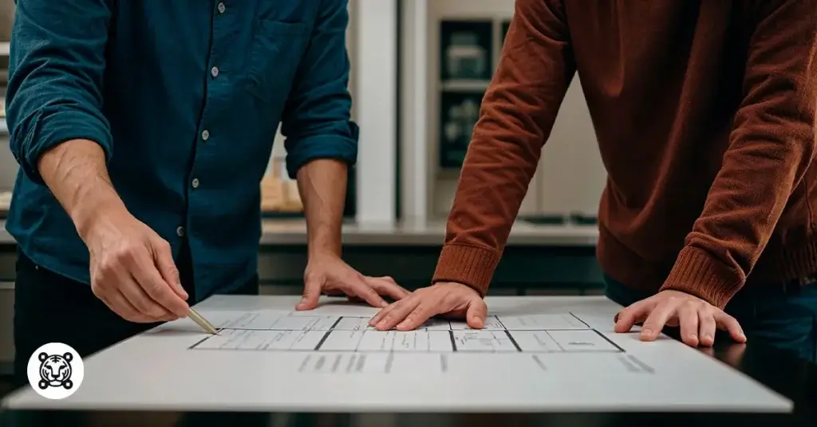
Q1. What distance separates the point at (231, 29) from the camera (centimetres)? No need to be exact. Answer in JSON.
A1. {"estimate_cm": 162}

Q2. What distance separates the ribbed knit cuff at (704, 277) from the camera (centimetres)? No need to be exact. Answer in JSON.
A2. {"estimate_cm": 132}

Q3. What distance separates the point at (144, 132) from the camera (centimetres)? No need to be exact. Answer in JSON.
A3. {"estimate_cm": 158}

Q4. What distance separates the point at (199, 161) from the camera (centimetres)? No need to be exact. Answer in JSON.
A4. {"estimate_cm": 162}

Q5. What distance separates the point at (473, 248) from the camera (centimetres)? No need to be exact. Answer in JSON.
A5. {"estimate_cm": 149}

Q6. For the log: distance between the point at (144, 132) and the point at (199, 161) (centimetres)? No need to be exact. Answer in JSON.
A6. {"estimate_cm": 10}

